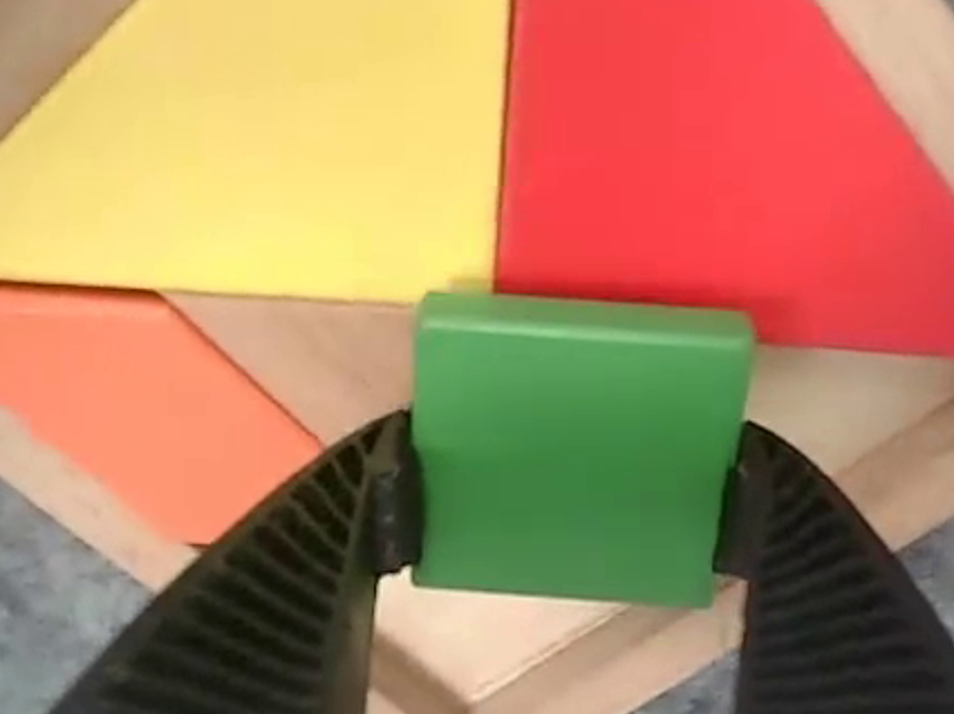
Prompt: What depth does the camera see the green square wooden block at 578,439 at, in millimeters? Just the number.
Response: 126

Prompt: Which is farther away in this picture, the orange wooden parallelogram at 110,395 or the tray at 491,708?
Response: tray

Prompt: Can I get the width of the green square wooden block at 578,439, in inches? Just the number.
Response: 1.6

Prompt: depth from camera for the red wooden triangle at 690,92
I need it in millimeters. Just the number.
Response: 119

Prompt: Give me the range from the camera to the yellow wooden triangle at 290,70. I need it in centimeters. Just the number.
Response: 12.0

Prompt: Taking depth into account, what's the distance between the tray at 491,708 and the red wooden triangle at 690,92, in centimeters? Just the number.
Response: 10.0

